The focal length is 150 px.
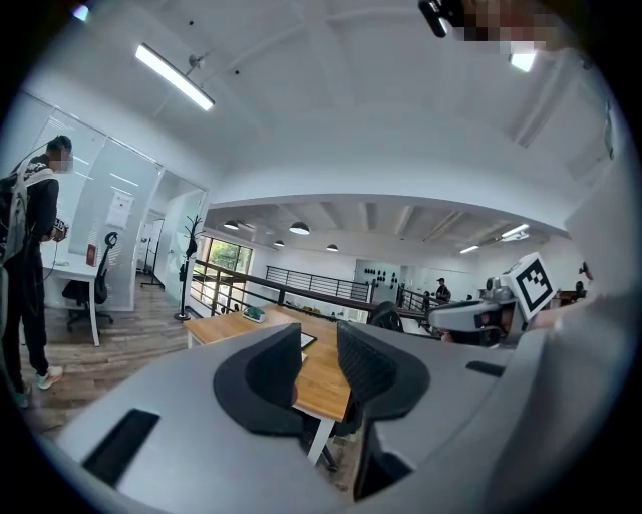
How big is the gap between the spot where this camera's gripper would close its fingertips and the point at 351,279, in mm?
6796

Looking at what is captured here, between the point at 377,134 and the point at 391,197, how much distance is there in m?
1.019

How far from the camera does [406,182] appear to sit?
1.436 metres

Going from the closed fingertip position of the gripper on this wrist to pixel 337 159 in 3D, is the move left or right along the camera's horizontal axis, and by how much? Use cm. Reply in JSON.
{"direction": "right", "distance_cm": 23.7}

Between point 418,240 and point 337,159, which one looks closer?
point 337,159

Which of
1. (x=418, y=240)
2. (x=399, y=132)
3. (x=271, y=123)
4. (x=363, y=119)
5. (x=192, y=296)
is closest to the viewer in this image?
(x=399, y=132)

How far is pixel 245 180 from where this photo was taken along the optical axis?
7.856 ft

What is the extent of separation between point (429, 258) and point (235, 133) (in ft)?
26.448

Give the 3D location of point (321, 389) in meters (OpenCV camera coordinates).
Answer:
(0.011, 0.580, 0.507)

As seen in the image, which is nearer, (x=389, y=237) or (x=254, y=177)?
(x=254, y=177)

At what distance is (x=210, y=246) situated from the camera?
5.844 metres

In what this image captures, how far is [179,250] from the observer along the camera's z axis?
2.271 meters

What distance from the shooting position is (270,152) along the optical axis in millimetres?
2319

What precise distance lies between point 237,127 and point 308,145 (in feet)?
5.267

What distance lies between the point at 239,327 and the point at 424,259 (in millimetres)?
7353

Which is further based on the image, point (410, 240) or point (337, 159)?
point (410, 240)

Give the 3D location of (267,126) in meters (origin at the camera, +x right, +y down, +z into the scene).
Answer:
(-0.965, -2.340, 2.268)

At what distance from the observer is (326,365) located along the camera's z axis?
2.249ft

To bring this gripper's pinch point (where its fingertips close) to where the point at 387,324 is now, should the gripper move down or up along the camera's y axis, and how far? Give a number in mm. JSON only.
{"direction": "down", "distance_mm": 312}

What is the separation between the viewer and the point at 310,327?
1179 millimetres

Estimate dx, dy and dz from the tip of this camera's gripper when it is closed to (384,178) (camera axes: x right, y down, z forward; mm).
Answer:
(736, -888, 1421)

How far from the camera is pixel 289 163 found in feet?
6.840

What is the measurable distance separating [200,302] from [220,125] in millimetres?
3450

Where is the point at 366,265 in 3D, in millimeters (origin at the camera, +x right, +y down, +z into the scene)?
(2316, 667, 7117)

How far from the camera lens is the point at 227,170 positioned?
2.745 m

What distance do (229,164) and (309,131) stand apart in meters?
1.946

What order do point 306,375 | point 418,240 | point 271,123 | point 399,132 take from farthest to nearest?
point 418,240 → point 271,123 → point 399,132 → point 306,375
